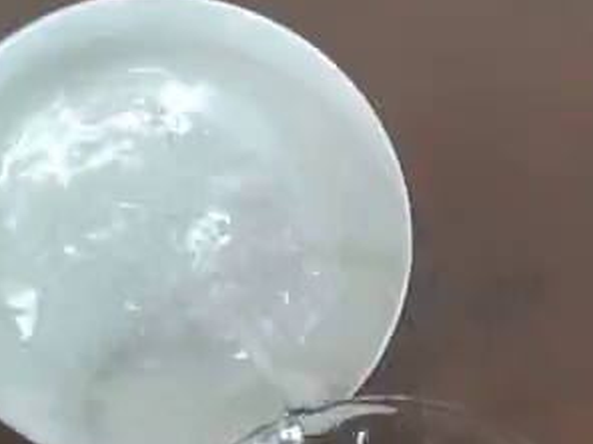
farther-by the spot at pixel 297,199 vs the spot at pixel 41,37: 2 in.
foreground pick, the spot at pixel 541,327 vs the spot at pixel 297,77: The spot at pixel 297,77.
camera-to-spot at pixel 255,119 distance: 9 in.
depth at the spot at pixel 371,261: 9 in.
